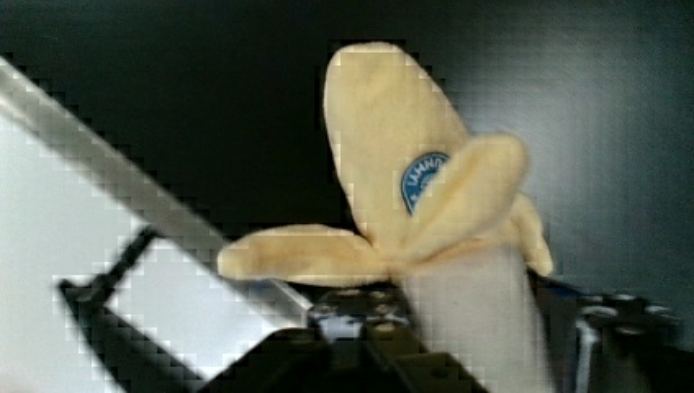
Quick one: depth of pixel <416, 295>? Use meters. 0.157 m
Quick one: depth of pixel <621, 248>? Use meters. 0.255 m
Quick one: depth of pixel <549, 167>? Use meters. 0.257 m
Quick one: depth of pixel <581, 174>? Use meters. 0.257 m
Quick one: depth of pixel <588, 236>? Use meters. 0.256 m
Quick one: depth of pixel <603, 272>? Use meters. 0.255 m
